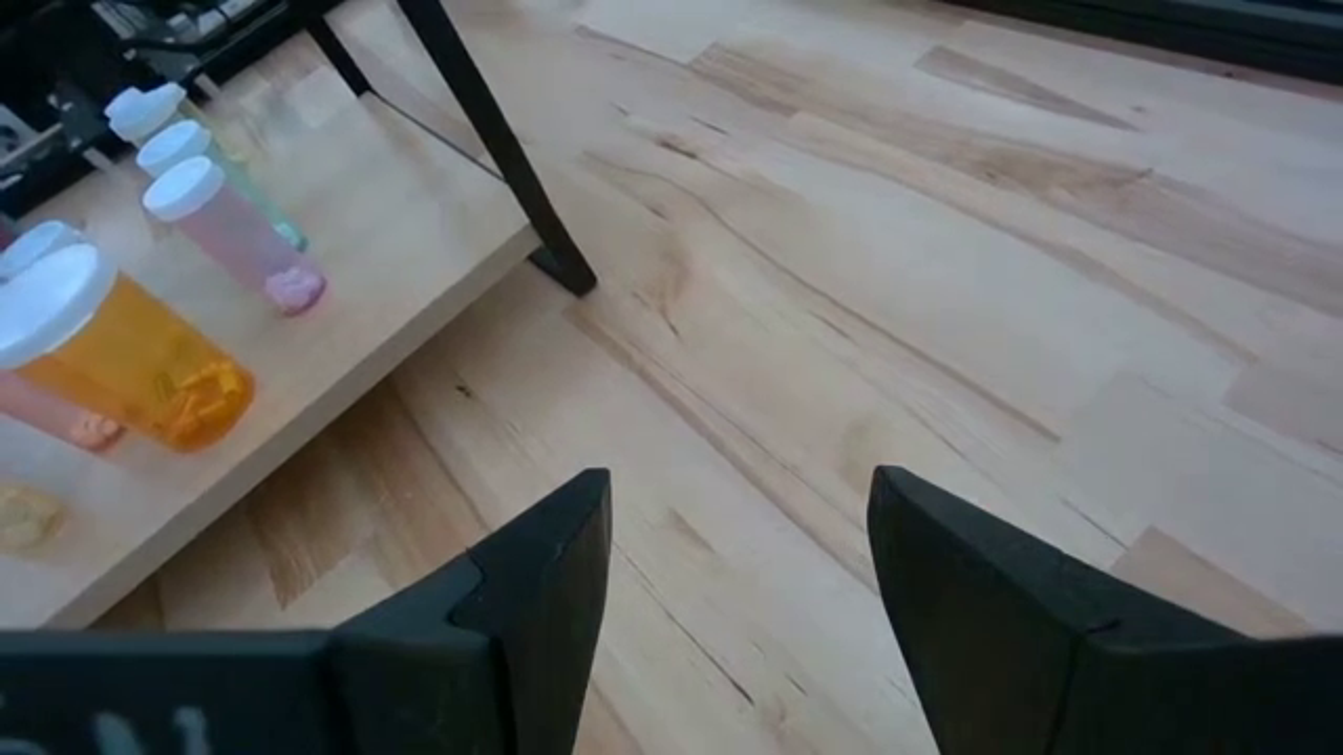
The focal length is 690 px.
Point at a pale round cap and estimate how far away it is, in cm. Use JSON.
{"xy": [179, 143], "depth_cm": 25.9}
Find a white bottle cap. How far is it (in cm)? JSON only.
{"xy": [189, 185], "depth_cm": 23.6}
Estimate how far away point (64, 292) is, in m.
0.204
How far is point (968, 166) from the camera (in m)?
0.272
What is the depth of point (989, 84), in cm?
29.5
